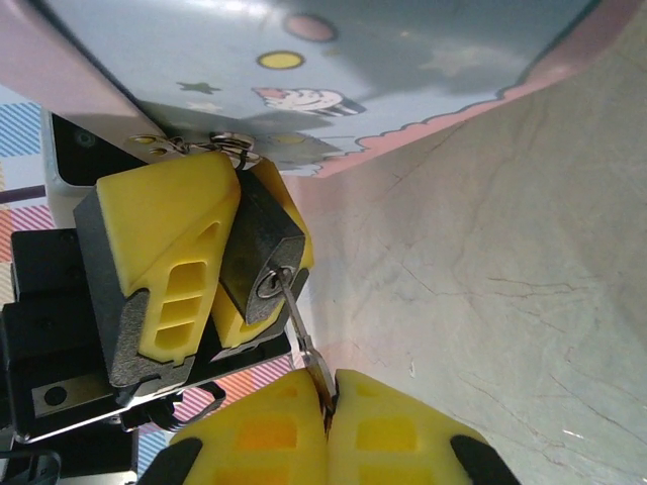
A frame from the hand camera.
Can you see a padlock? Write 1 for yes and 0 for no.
1
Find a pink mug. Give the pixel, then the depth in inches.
I can't spot any pink mug.
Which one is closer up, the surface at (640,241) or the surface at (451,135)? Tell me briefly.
Going with the surface at (640,241).
